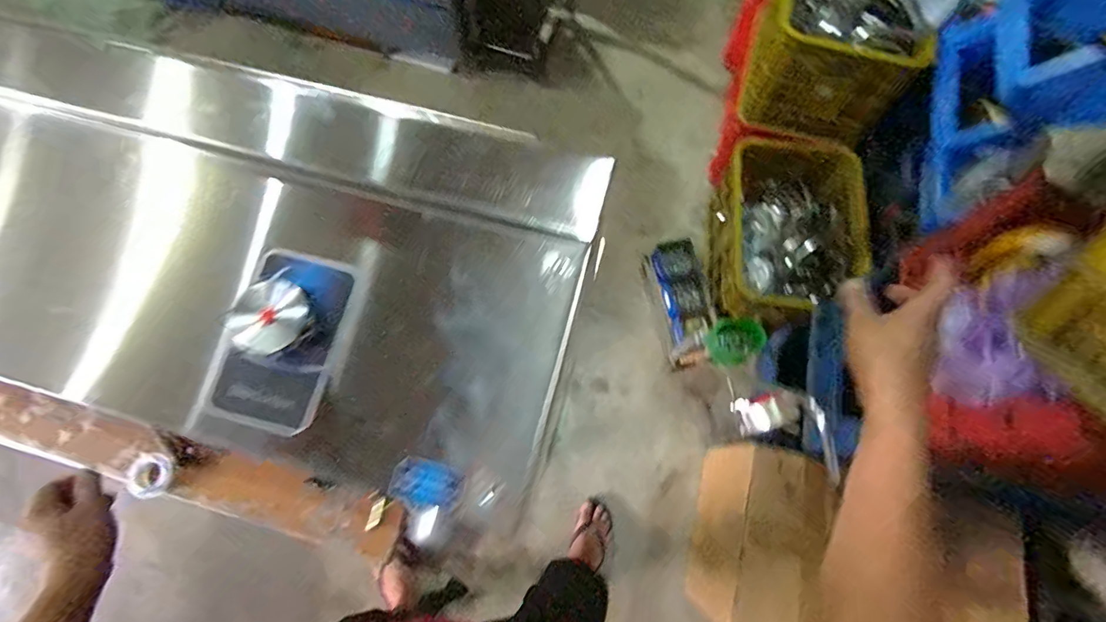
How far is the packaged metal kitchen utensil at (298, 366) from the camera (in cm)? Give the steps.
Edges: (299, 253), (251, 426)
Physical size ≈ 11.9 cm
Apparent size = √((299 − 251)² + (426 − 253)²) = 180 px
Focal length ≈ 470 px
Distance = focal length × physical size ÷ apparent size = 470 × 11.9 ÷ 180 = 31.1 cm
